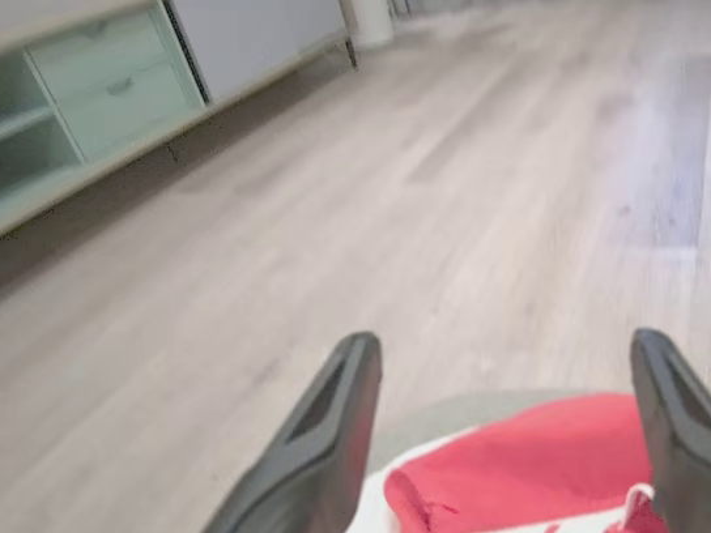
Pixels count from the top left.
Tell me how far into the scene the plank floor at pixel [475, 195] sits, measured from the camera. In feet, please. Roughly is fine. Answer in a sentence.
Looking through the camera, the plank floor at pixel [475, 195] is about 5 ft away.
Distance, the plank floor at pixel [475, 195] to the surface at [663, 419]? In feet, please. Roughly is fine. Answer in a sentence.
The real-world distance between the plank floor at pixel [475, 195] and the surface at [663, 419] is approximately 5 ft.
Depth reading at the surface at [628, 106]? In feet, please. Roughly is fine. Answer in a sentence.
The z-distance from the camera to the surface at [628, 106] is 6 ft.
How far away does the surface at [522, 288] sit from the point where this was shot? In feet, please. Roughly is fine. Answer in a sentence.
The camera is separated from the surface at [522, 288] by 4 ft.
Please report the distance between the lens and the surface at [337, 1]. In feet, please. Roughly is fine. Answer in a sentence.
Seen from the camera, the surface at [337, 1] lies at a depth of 9 ft.
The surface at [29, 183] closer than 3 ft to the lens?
No.
